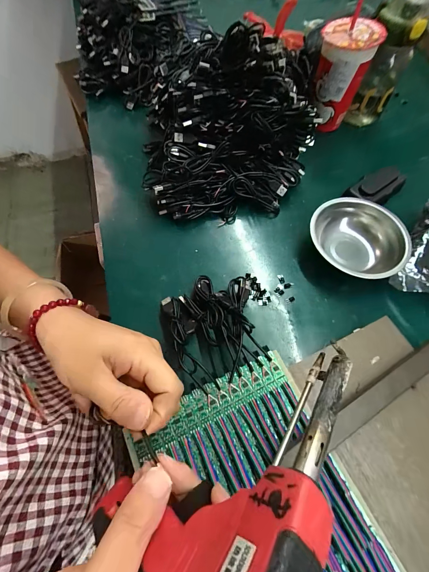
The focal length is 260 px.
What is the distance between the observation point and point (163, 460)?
15.6 cm

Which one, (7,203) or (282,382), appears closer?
(282,382)

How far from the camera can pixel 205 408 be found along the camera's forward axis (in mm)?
246

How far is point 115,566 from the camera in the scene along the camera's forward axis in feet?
0.39

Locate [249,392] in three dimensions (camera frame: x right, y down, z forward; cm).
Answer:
(3.4, 10.4, 25.4)

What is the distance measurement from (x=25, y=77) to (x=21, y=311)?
1.40 m

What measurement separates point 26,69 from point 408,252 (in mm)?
1521

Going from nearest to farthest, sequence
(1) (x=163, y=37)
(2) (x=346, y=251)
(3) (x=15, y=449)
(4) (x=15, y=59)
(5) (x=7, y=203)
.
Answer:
(3) (x=15, y=449) → (2) (x=346, y=251) → (1) (x=163, y=37) → (4) (x=15, y=59) → (5) (x=7, y=203)

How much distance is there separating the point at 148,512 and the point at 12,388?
144 millimetres

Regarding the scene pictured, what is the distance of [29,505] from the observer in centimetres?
18.5

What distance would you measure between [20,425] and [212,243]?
0.28 meters

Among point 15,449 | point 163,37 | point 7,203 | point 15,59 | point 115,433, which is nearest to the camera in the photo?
point 15,449

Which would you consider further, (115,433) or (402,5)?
(402,5)

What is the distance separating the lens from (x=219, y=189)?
38.6cm

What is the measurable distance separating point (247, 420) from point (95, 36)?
71.8 cm

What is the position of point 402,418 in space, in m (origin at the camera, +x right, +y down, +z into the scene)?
(0.182, 0.128, 0.251)

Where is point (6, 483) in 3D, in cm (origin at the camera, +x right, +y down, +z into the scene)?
(-12.7, 12.1, 15.8)

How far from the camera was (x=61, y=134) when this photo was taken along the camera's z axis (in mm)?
1290

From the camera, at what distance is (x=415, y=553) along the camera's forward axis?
20.5 cm

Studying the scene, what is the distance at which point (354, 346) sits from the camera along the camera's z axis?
28.1cm

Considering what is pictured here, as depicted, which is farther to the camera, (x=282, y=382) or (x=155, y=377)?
(x=282, y=382)

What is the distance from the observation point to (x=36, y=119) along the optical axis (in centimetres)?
124.8

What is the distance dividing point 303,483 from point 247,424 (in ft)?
0.45
